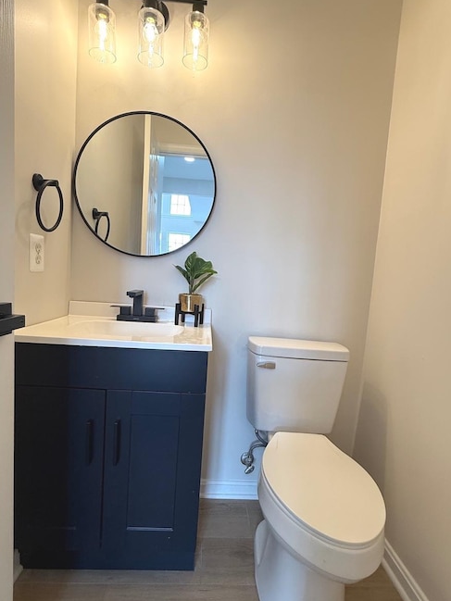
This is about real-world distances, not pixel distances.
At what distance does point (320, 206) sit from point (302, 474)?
1.13 metres

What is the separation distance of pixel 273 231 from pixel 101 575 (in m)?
1.52

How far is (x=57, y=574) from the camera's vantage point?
1.18 m

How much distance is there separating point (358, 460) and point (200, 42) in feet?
6.54

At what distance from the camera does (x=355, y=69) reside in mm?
1532

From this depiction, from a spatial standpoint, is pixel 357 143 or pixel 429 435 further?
pixel 357 143

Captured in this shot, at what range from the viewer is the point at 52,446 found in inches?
44.1

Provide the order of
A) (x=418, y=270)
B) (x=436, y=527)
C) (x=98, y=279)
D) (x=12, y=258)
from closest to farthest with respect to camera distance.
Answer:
(x=12, y=258), (x=436, y=527), (x=418, y=270), (x=98, y=279)

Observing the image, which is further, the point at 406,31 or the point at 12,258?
the point at 406,31

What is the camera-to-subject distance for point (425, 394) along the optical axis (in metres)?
1.21

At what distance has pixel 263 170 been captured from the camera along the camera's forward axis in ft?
5.08

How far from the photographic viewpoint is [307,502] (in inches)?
37.9

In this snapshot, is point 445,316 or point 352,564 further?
point 445,316

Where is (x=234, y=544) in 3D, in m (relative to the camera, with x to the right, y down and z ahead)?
(0.04, 1.02, 1.38)

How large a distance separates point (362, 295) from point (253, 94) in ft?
3.41

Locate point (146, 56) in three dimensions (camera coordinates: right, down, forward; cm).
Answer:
(-33, -101, 143)

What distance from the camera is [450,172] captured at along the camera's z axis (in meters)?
1.18

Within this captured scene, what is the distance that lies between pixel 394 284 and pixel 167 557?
4.59 ft

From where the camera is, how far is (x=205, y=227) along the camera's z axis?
1.55 meters

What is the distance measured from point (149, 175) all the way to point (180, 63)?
49cm

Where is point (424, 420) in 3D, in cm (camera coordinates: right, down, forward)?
(71, 43, 121)

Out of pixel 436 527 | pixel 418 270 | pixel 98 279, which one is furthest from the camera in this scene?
pixel 98 279

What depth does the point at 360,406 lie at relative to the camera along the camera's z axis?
5.50 feet
